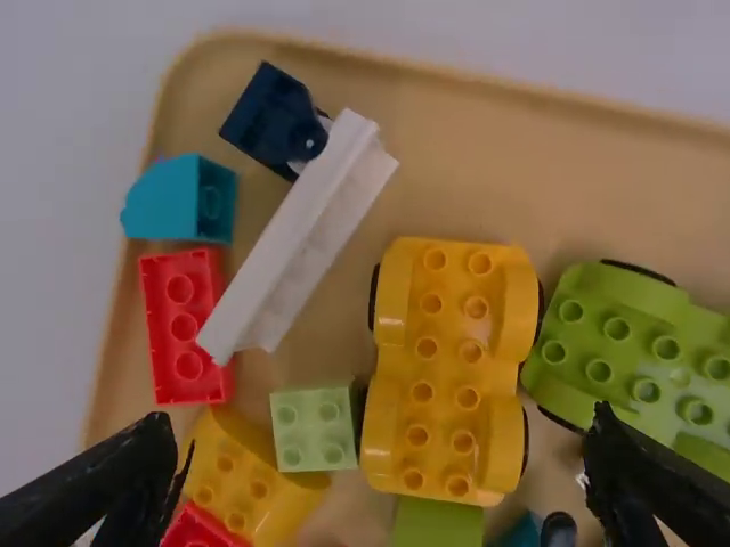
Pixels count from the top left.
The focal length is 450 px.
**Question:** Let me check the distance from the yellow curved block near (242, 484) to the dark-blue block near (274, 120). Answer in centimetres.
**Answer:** 14.2

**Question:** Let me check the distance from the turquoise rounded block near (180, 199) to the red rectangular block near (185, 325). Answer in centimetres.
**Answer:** 5.4

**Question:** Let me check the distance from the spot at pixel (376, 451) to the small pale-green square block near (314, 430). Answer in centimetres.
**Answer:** 2.9

